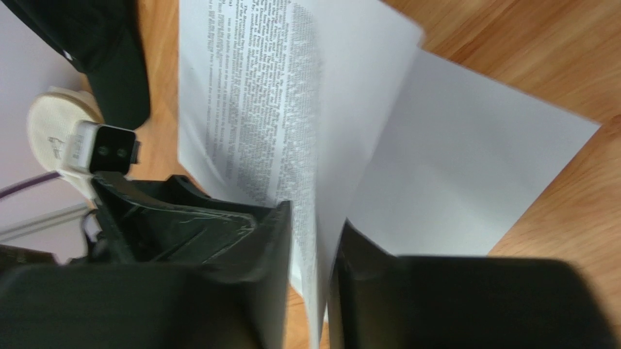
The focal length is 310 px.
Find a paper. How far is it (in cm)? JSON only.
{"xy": [479, 143], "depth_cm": 13.8}
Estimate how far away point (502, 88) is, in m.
0.126
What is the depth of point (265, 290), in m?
0.075
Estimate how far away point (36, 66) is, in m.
0.496
